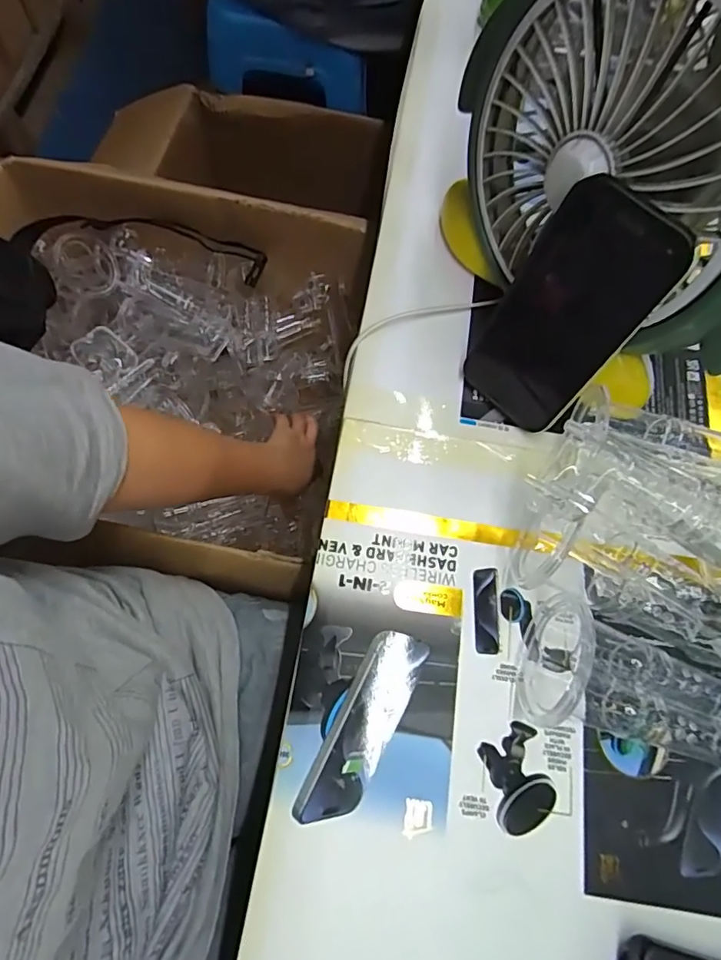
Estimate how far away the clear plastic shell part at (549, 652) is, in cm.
31.2
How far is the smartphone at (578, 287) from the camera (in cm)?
32.5
